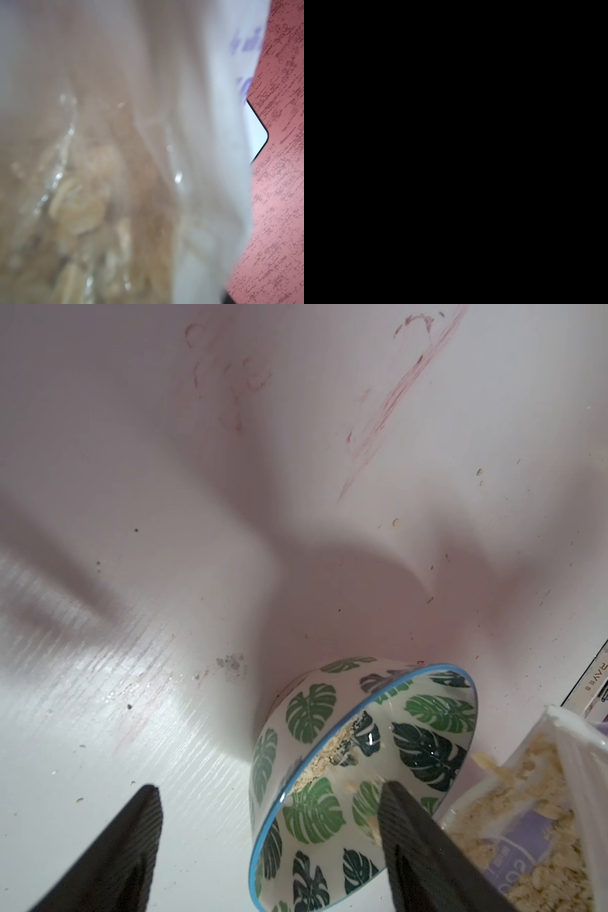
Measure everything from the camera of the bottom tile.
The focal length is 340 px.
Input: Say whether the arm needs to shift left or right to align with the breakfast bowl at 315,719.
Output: Right.
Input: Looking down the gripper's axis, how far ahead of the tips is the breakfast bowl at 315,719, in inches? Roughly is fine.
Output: Around 1 in.
